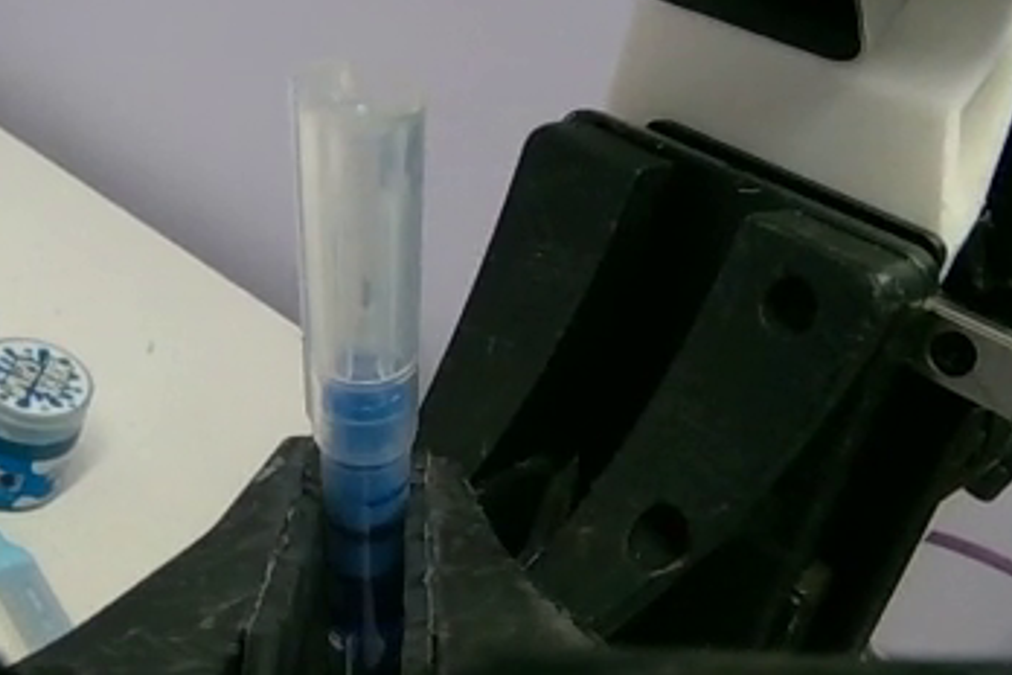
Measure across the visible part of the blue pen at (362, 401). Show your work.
Real size ≈ 1.1 cm
Endpoints: (309, 401), (417, 401)
Size in pixels = 417 - 309 = 108 px
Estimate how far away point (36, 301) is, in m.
0.760
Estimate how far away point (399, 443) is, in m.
0.121
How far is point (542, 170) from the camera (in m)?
0.166
